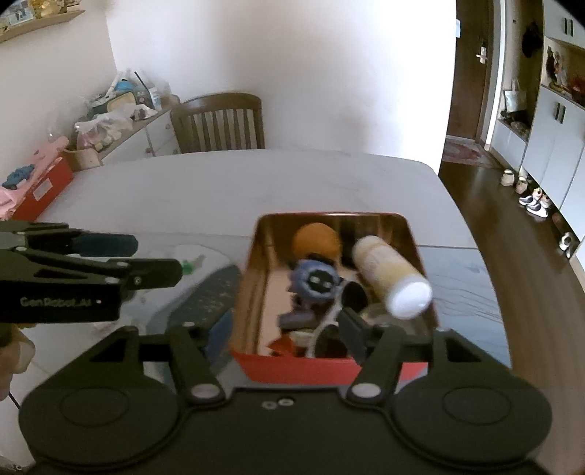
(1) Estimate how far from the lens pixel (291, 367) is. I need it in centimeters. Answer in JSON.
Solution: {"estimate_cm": 21.1}
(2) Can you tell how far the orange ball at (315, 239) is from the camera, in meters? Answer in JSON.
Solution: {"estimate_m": 0.301}
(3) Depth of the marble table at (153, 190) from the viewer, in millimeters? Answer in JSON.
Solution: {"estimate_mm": 535}
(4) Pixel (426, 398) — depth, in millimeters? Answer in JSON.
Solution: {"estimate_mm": 49}
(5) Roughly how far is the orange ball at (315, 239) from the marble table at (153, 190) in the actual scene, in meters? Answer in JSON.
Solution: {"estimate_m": 0.415}
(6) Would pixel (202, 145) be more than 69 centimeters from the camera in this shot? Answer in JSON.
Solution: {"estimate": true}
